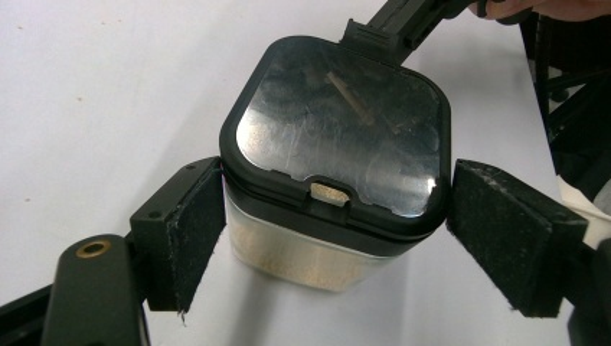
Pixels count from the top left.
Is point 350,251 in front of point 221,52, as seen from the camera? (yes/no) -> Yes
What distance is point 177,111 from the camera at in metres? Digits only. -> 0.203
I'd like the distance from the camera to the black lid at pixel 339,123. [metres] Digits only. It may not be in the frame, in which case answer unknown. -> 0.090
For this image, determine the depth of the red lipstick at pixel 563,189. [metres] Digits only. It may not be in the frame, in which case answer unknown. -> unknown
